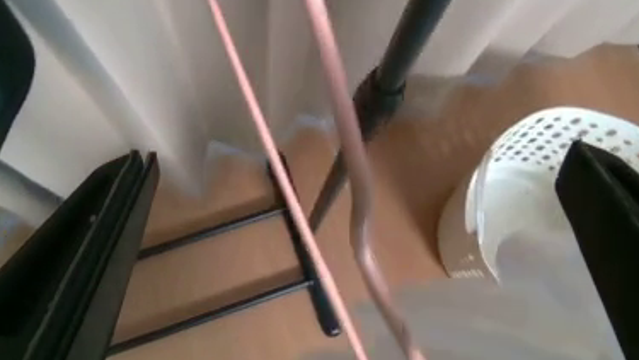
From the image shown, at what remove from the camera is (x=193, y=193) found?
1194mm

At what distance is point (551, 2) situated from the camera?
3.232 feet

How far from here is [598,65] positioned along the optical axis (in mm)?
1385

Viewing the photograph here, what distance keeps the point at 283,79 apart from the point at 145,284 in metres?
0.534

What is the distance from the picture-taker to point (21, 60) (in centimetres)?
47.8

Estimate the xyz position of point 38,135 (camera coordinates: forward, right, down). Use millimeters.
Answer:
(729, -369, -58)

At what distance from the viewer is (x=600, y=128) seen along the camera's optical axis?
1020 millimetres

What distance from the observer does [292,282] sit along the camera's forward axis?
3.804 ft

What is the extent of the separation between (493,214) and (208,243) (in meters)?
0.618

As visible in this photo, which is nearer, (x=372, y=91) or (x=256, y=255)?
(x=372, y=91)

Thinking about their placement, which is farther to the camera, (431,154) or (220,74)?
(431,154)

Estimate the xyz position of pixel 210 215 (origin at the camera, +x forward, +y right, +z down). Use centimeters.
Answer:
(118.8, -23.3, 7.5)

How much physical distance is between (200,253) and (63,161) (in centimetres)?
39.9

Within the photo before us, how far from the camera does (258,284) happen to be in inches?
45.54

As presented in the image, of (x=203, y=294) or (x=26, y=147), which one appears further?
(x=203, y=294)

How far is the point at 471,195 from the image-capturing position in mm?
933

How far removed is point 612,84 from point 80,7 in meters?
1.278

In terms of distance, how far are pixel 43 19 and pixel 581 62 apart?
1.255 metres

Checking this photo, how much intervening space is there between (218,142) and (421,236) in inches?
18.98

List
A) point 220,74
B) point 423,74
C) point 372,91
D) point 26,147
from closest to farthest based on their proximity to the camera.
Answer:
1. point 372,91
2. point 26,147
3. point 220,74
4. point 423,74

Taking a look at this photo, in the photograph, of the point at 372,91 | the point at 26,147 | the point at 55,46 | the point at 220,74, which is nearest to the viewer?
the point at 372,91

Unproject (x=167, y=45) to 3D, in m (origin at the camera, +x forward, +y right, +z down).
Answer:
(0.729, -0.198, -0.176)

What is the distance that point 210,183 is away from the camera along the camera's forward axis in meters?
1.208
